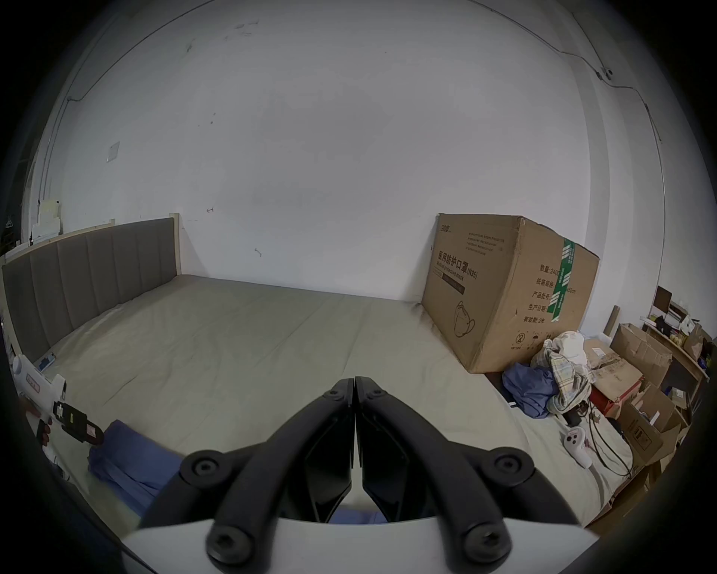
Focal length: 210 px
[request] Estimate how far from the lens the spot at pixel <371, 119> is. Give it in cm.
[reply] 85.3 cm
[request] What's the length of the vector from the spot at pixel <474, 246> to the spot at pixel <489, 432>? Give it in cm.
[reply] 58.5 cm
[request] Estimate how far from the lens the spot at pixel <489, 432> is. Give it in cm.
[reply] 35.9 cm
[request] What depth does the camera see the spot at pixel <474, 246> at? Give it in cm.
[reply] 67.0 cm
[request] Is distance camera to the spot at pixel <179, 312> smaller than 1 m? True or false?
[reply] true
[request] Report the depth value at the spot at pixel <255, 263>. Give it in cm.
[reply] 107.5 cm
